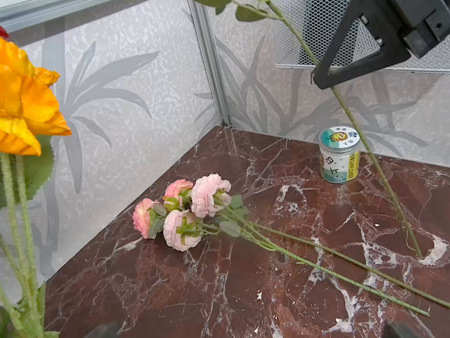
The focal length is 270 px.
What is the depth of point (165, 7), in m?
0.65
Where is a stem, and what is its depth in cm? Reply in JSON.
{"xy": [405, 285], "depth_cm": 40.5}
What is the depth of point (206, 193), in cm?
47.5
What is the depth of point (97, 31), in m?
0.54
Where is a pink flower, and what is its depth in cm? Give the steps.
Pixel: (210, 188)
Endpoints: (210, 216), (211, 174)
Span in the image = √((211 − 210)² + (216 − 174)²) = 42 px
Actual span ≈ 7.1 cm
Distance = focal length × actual span ÷ span in the image = 270 × 7.1 ÷ 42 = 45.6 cm
